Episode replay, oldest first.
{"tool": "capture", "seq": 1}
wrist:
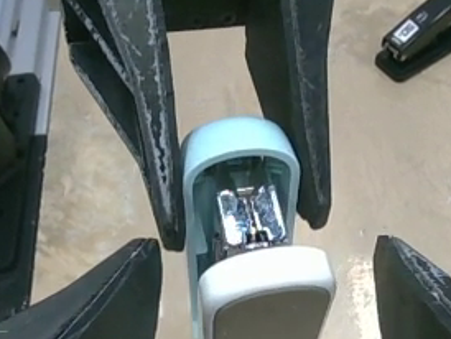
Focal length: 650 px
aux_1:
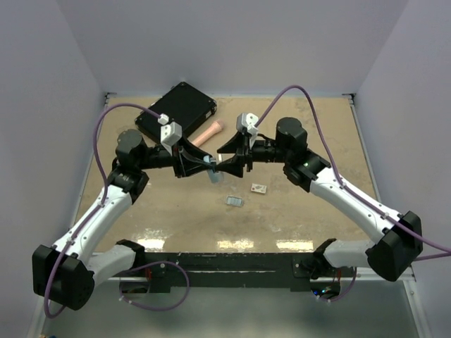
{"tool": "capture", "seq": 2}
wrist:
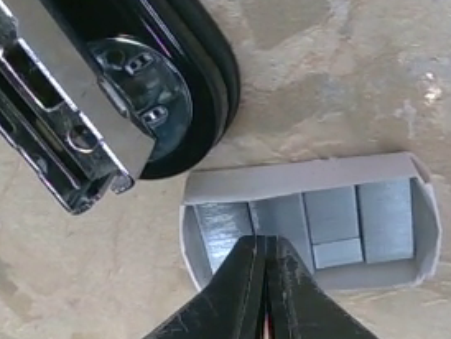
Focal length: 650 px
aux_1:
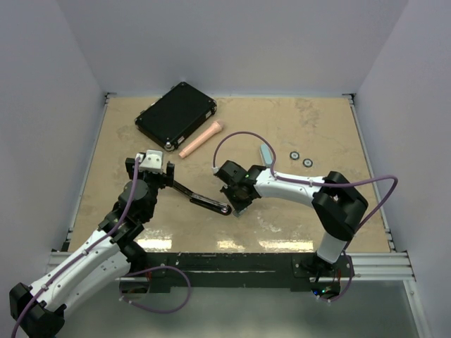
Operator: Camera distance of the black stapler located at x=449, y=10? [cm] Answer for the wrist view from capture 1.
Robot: 53.9 cm
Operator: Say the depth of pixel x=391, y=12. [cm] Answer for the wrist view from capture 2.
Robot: 13.3 cm
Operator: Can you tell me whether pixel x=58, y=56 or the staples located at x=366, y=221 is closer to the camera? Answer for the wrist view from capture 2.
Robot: pixel x=58, y=56
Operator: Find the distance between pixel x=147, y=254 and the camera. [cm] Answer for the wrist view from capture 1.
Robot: 13.5 cm
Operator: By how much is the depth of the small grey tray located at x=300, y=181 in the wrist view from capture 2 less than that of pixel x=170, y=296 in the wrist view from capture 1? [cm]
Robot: 32.4 cm
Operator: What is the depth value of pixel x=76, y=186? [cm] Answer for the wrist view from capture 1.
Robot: 54.2 cm
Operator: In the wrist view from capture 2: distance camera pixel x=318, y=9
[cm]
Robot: 13.4 cm
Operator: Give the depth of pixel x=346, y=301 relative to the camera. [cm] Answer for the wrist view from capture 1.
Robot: 45.4 cm
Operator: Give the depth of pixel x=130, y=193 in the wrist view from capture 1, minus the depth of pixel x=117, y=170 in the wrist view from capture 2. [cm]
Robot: 41.5 cm
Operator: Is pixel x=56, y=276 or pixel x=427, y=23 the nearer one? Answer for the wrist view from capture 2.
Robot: pixel x=427, y=23
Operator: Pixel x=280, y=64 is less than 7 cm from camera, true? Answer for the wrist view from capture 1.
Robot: no
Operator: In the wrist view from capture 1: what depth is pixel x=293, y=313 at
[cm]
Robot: 13.7 cm
